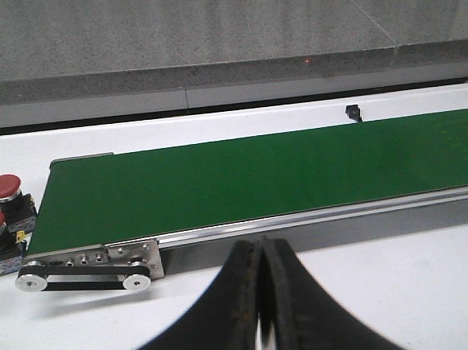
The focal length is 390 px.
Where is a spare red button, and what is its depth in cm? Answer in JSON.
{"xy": [8, 187], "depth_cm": 46.5}
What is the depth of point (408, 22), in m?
0.757
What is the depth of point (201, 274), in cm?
45.8
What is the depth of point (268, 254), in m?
0.107
